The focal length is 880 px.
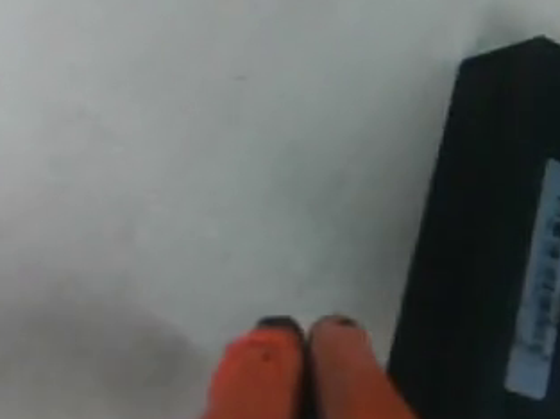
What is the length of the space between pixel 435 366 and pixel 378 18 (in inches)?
2.44

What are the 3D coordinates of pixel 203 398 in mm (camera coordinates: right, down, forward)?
(-12, 29, 137)

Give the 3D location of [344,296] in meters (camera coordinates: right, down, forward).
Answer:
(0.011, 0.015, 0.151)

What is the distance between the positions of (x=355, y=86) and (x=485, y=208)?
0.032m

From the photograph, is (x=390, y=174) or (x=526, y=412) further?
(x=390, y=174)

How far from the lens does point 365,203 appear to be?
0.154 m

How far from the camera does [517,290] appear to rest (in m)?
0.137

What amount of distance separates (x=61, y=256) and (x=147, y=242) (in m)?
0.013

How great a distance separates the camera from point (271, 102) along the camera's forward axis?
0.147 metres

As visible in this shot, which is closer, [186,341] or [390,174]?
[186,341]

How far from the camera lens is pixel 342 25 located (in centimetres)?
15.4

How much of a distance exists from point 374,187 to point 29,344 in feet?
0.209

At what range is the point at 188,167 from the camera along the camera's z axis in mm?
139

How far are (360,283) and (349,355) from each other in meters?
0.048

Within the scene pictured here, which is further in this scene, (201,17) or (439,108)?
(439,108)

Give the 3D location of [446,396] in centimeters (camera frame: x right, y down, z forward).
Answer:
(2.6, 2.9, 13.8)

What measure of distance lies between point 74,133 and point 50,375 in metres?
0.035

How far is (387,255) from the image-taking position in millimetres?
155

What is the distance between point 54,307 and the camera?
0.128 metres

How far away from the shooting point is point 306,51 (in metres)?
0.150

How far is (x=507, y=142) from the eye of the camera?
0.143 metres
